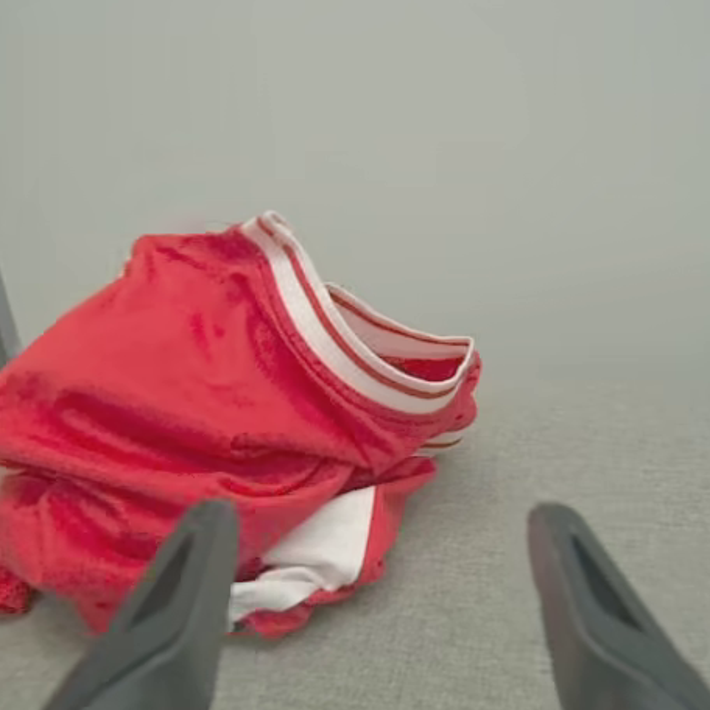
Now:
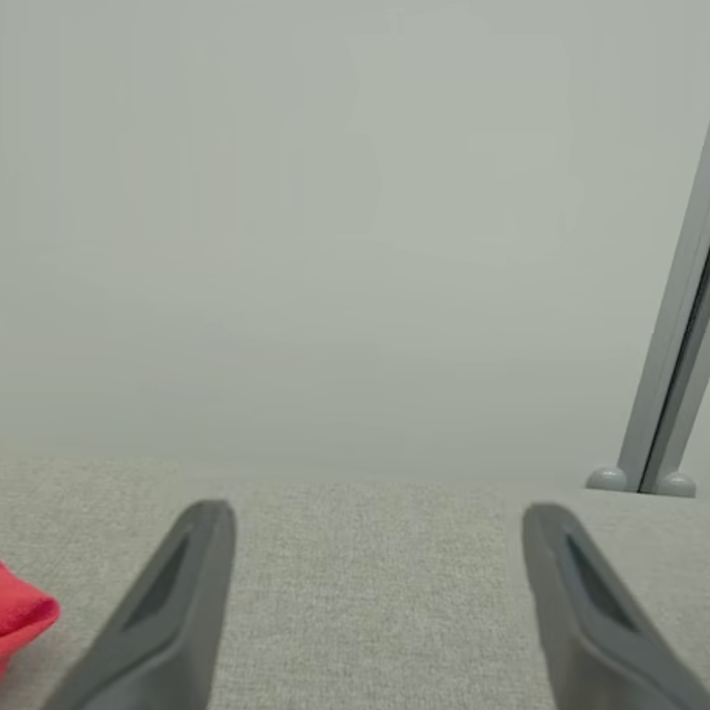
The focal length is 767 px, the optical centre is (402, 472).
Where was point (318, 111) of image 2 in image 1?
[592, 49]
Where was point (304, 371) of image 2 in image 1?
[573, 306]
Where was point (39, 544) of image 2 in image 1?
hidden
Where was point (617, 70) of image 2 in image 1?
out of view
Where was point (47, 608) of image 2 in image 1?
[434, 453]
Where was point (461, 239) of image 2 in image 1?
out of view
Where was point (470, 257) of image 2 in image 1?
out of view
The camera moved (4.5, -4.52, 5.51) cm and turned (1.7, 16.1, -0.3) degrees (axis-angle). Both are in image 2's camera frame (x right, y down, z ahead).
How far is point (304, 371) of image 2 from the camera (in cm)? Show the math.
Same point in image 1: (573, 306)
Lens distortion: small
With the camera's turn undone = (573, 306) rotated by (-1.7, -16.1, 0.3) degrees = (355, 334)
Shift in x = 355 - 304 = 51 px
Pixels from centre = 355 - 402 = -47 px
Depth = (focal length × move right - pixels from centre × move ahead) / shift = (767 × 4.5 - (-47) × 5.51) / 51 = (3451.5 - (-258.97)) / 51 = 3710.47 / 51 = 72.8 cm
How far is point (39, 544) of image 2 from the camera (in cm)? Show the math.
Same point in image 1: hidden, so can't triangulate
Depth ≈ 35.2 cm
